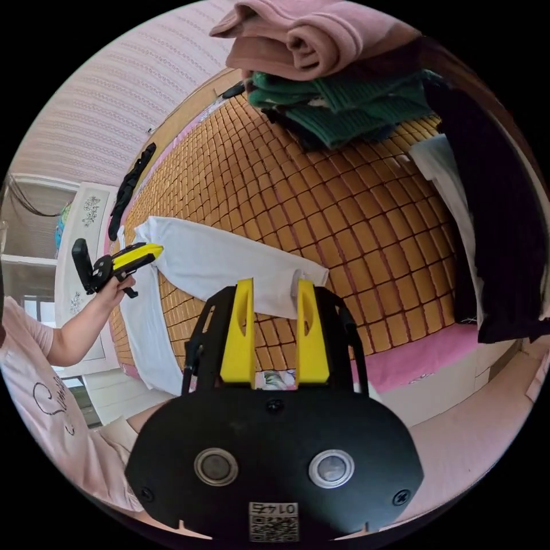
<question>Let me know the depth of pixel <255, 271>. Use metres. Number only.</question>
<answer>0.241</answer>
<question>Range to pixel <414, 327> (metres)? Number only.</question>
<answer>0.145</answer>
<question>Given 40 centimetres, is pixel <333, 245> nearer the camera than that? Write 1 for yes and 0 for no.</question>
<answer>1</answer>
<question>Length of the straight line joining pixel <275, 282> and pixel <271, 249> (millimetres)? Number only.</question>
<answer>48</answer>
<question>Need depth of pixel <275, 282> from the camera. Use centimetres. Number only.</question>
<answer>22.5</answer>
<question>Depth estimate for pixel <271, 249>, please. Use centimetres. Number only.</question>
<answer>23.1</answer>
